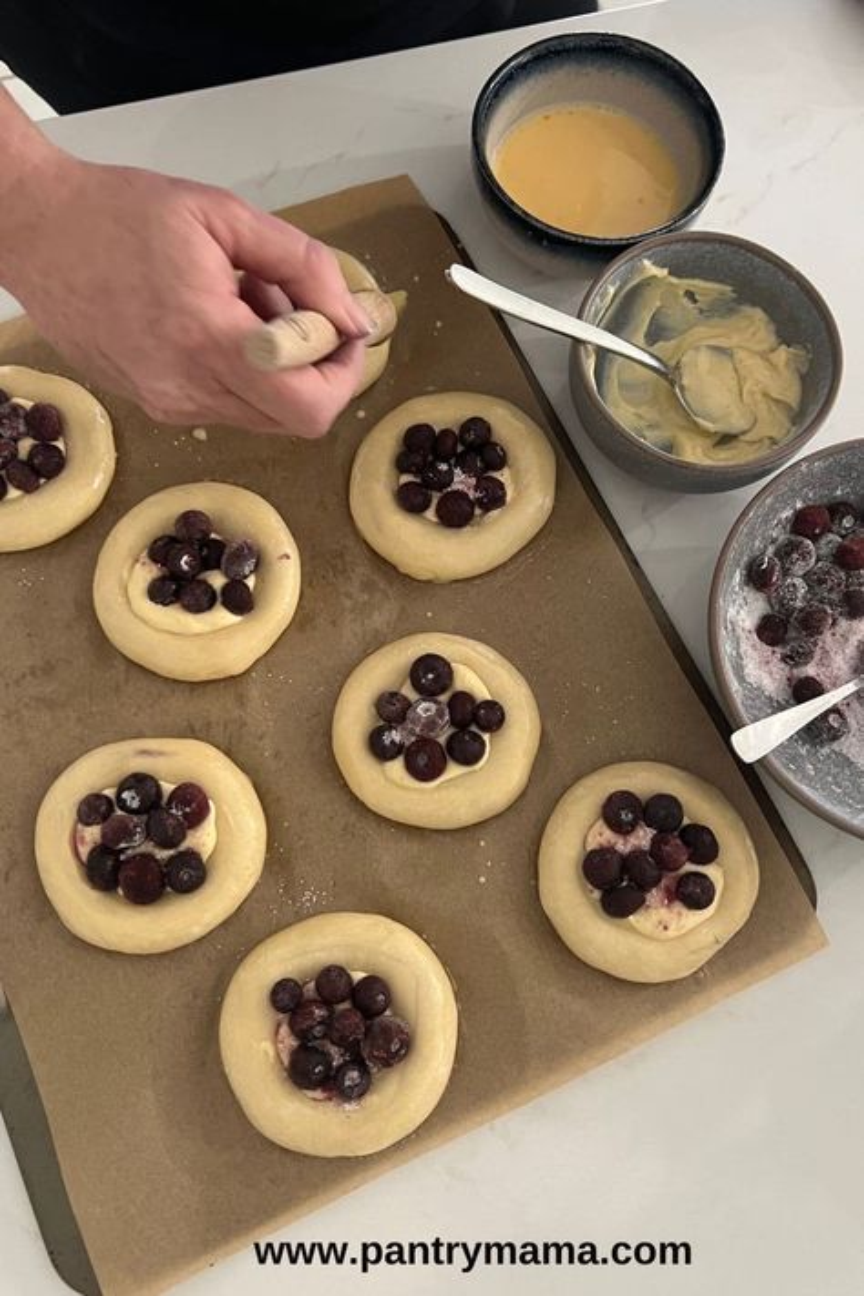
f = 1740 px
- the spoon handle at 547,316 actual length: 11 cm
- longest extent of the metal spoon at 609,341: 16 cm
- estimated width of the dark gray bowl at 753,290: 13 cm
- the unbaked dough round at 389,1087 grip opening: 11 cm
